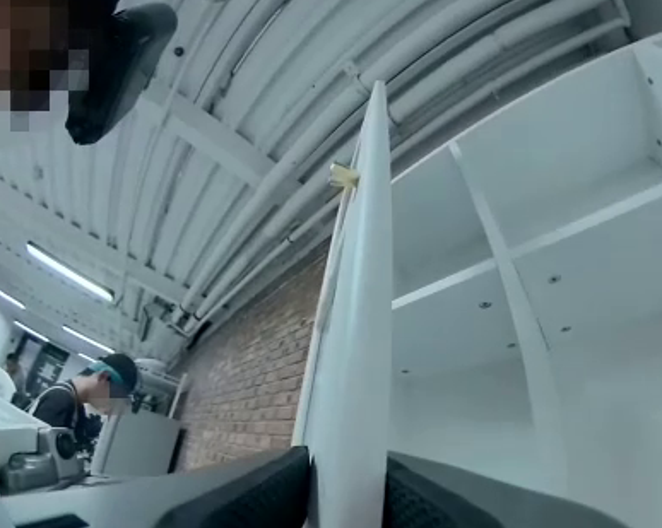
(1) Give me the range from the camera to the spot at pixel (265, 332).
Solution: 145.7 centimeters
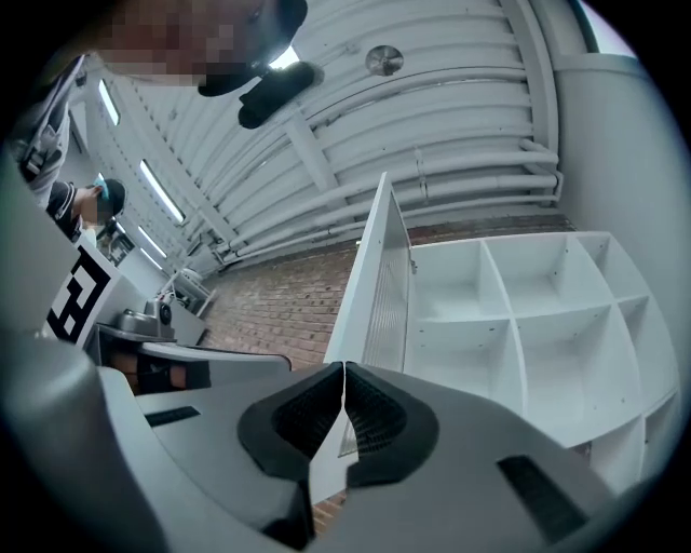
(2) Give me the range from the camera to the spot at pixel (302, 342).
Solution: 93.7 centimeters
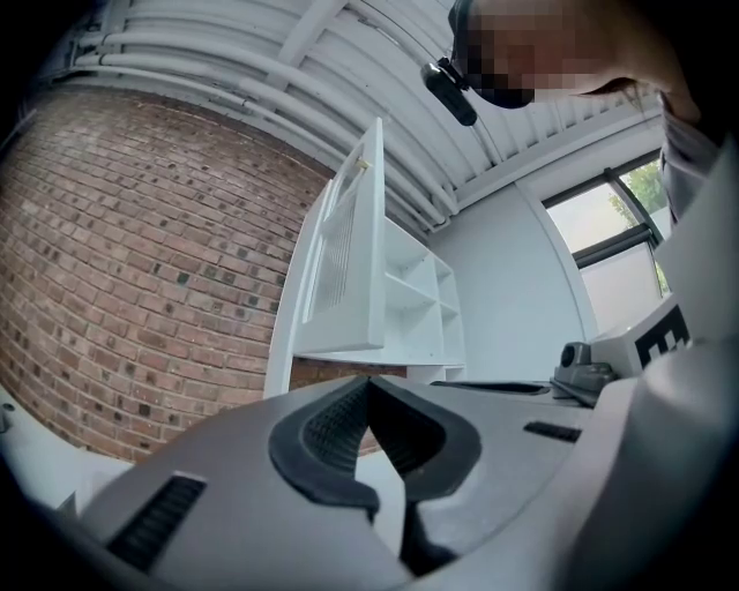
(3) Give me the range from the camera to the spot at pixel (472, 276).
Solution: 141.1 centimeters
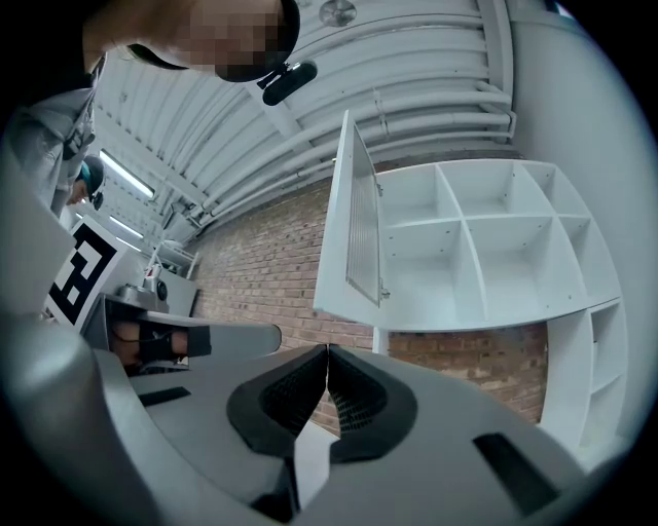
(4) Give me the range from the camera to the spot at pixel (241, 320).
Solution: 110.3 centimeters
